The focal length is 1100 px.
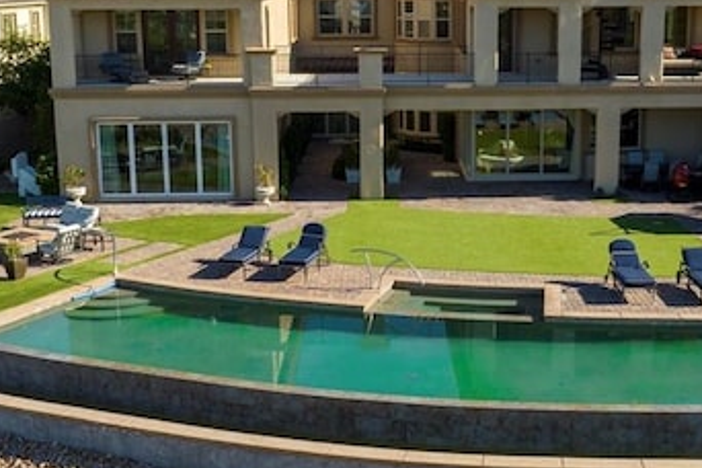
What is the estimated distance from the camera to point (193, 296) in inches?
864

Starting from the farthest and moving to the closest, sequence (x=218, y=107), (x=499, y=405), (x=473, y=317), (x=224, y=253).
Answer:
1. (x=218, y=107)
2. (x=224, y=253)
3. (x=473, y=317)
4. (x=499, y=405)

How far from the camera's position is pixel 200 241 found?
1022 inches

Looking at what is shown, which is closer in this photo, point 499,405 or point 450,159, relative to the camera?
point 499,405

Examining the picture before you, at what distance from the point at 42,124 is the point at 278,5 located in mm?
7784

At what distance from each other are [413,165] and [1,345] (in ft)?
60.1

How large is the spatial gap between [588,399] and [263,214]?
535 inches

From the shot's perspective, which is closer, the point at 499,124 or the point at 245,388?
the point at 245,388

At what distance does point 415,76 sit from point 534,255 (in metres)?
9.54

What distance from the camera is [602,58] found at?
32.0 metres

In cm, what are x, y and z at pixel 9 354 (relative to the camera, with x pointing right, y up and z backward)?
(-576, -202, -1915)

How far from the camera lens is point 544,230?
2621 centimetres

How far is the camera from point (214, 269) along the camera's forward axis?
2332 centimetres

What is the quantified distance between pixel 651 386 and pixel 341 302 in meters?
6.24

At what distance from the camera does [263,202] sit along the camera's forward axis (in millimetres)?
29629

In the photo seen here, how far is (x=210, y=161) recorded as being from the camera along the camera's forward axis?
3025cm

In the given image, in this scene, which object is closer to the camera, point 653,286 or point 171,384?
point 171,384

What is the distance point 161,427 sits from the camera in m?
16.7

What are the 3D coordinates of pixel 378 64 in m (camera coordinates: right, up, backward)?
(0.75, 4.57, -29.49)

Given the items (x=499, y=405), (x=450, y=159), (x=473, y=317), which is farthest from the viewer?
(x=450, y=159)

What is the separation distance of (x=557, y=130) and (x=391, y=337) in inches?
577

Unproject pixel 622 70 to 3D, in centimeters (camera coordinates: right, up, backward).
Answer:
(805, 483, -3190)

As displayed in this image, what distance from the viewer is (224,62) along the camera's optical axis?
31.3 meters
